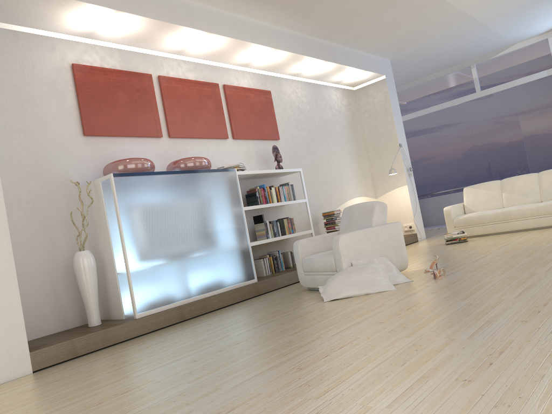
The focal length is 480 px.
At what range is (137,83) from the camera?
225 inches

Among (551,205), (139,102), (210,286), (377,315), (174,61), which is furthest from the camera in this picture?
(551,205)

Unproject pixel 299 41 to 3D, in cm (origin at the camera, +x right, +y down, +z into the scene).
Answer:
(36, -250, 721)

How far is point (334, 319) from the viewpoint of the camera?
11.8 feet

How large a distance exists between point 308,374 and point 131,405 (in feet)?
3.04

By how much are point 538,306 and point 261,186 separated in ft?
13.7

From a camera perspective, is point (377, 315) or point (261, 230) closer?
point (377, 315)

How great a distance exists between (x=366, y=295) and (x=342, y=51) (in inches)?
199

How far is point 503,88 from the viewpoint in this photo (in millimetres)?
10187

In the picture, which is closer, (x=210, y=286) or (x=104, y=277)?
(x=104, y=277)

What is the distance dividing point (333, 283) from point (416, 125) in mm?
12134

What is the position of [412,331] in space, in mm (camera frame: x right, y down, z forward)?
(821, 747, 2873)

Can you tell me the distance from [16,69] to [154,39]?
5.32 feet

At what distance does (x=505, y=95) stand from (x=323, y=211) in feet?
34.5

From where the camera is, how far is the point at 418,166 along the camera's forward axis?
15.4 meters

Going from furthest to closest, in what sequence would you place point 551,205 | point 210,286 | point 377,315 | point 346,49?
1. point 346,49
2. point 551,205
3. point 210,286
4. point 377,315

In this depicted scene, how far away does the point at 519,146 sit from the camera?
50.4 feet

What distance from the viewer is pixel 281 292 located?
5637 millimetres

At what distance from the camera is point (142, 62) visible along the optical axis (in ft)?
19.2

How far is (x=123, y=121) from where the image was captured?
18.0 ft

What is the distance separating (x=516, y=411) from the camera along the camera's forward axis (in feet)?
5.34

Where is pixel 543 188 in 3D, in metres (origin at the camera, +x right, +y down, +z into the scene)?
(4.25, -0.29, 7.58)

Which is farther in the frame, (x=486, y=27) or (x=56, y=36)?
(x=486, y=27)
